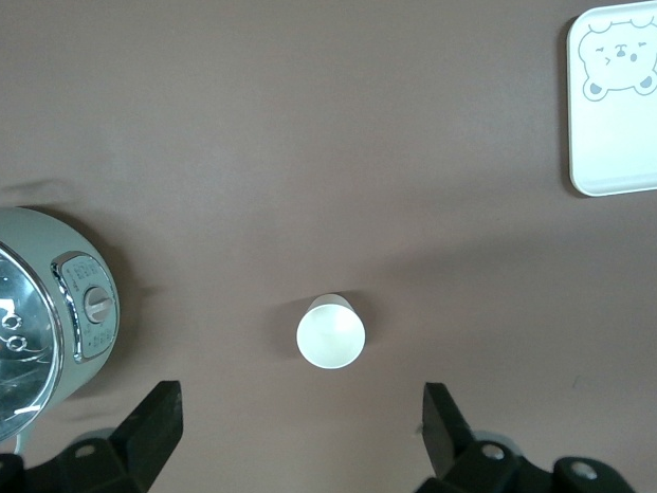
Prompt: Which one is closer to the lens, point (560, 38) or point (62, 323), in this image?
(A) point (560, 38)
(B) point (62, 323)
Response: (B) point (62, 323)

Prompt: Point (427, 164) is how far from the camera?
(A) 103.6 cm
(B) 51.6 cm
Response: (B) 51.6 cm

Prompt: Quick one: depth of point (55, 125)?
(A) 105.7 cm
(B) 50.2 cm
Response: (B) 50.2 cm

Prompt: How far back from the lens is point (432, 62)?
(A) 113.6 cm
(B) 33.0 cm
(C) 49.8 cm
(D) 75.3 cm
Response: (C) 49.8 cm

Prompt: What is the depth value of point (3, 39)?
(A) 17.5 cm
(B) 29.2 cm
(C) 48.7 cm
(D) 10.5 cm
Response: (C) 48.7 cm

